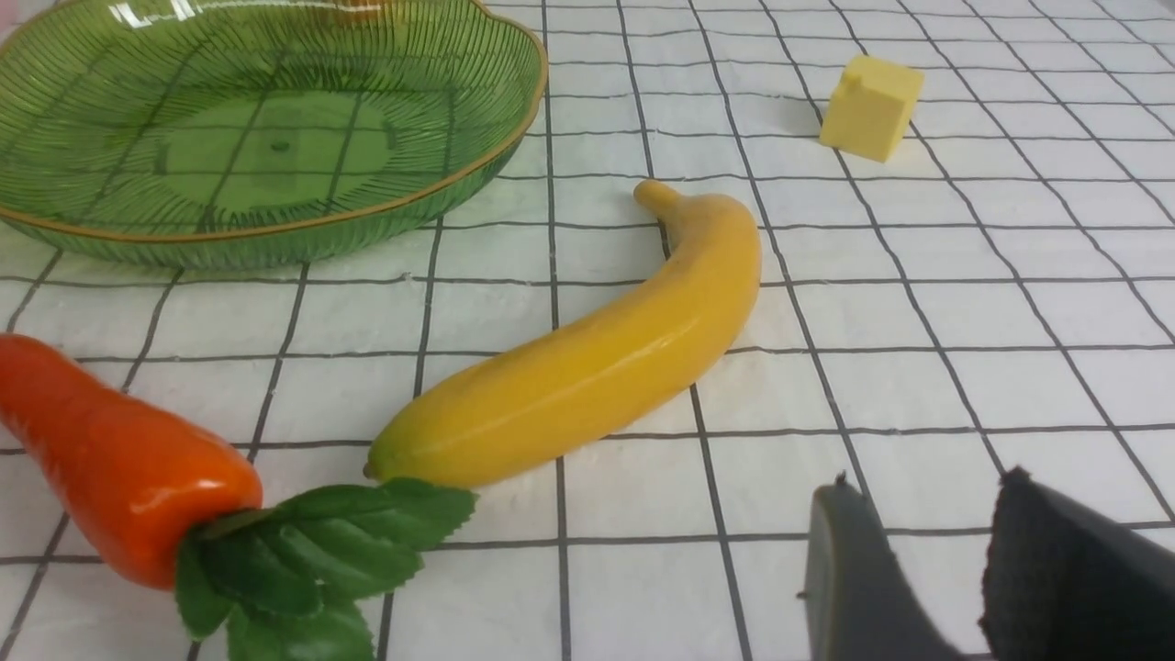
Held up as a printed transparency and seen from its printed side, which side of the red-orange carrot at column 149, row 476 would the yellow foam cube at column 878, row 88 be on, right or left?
Right.
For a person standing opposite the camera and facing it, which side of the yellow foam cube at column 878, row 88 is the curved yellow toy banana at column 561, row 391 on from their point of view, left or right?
Right.
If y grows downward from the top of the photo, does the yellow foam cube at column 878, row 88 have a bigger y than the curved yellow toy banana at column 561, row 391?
No.
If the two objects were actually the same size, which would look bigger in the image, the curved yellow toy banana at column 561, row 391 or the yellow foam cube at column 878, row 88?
The curved yellow toy banana.
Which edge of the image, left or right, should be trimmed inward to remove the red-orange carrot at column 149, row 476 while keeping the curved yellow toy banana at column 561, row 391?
Left.
